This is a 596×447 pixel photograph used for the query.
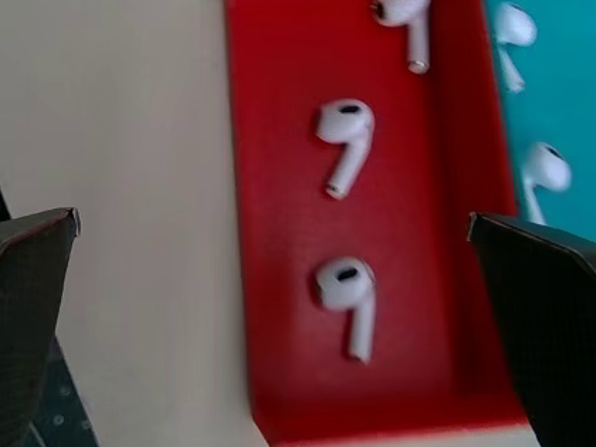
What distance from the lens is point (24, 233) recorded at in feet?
0.255

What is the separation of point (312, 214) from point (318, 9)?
0.092 m

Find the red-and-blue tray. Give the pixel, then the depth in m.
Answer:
[277,173], 0.228 m

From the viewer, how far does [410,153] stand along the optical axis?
0.807ft

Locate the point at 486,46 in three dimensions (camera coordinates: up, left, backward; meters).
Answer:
(0.070, -0.074, -0.225)

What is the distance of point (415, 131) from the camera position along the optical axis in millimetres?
248

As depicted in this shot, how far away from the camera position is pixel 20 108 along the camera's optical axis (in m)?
0.211

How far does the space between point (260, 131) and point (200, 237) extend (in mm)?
50

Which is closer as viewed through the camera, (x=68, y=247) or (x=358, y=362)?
(x=68, y=247)

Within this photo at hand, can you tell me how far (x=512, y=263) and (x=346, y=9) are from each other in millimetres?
187

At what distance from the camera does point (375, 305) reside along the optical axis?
0.230 meters

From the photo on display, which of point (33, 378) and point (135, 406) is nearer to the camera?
point (33, 378)

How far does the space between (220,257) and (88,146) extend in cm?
6.9

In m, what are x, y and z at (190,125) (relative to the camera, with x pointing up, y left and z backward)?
(0.041, 0.045, -0.227)

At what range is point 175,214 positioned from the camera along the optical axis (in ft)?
0.717

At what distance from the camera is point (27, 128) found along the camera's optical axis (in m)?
0.210

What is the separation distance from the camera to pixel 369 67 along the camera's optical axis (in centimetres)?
24.7
